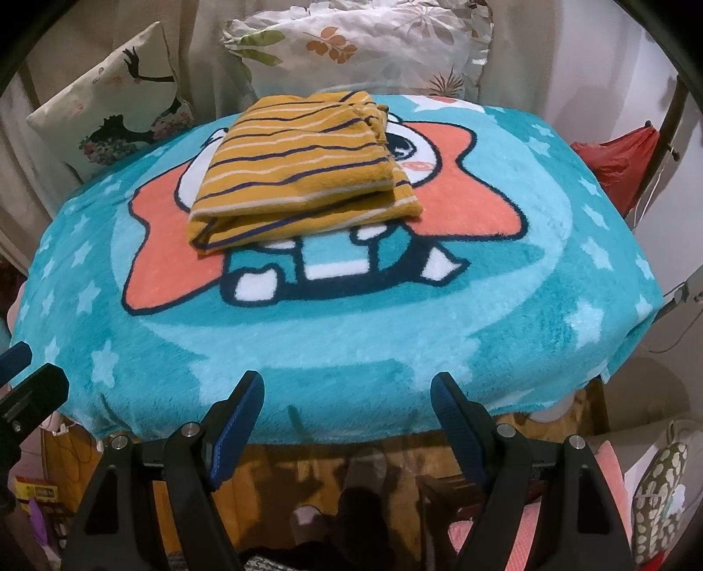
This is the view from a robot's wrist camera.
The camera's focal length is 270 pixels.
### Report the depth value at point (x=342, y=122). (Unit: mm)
The depth is 230 millimetres.

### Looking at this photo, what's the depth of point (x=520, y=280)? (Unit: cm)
Around 20.1 centimetres.

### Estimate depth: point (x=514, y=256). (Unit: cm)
Its depth is about 21.3 centimetres.

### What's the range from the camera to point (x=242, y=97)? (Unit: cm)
It's roughly 40.3 centimetres from the lens.

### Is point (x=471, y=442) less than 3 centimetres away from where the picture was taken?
No.

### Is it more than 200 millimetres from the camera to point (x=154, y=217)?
Yes.

